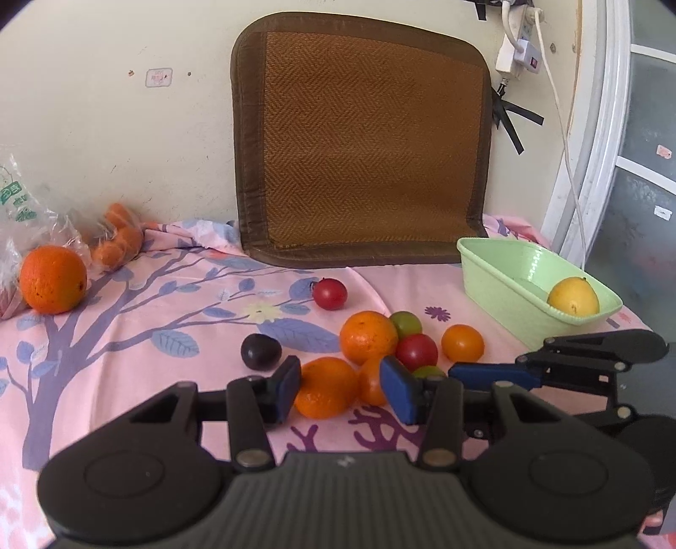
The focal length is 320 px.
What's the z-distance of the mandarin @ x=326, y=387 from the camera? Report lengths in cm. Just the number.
15.8
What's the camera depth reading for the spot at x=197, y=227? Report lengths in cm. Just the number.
35.2
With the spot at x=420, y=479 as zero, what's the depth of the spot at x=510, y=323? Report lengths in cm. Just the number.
22.1
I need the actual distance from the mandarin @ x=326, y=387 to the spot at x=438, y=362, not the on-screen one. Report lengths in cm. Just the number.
10.5
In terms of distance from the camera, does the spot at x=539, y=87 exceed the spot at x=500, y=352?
yes
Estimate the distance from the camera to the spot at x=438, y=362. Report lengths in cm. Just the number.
22.6
